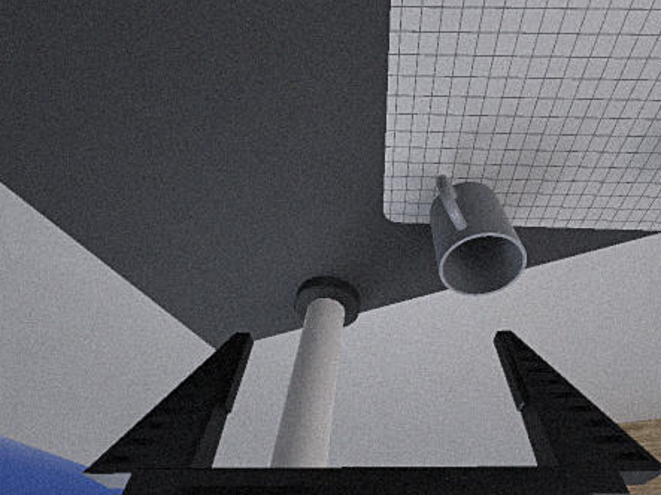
**to reach the mug do the jaws go right?
(A) Yes
(B) No**
A

**Tell me the sideways offset of point (6, 9) relative to the end effector.
(A) 28.6 centimetres right
(B) 28.6 centimetres left**
B

**Point (346, 270), left of the hand or right of it?
(A) right
(B) left**
B

**How much lateral travel brings the tool tip in line with point (375, 300)?**
0.5 centimetres right

**how much further forward from fingertips to the mug
(A) 12.9 centimetres
(B) 19.1 centimetres
(C) 8.6 centimetres
(D) 5.8 centimetres**
B

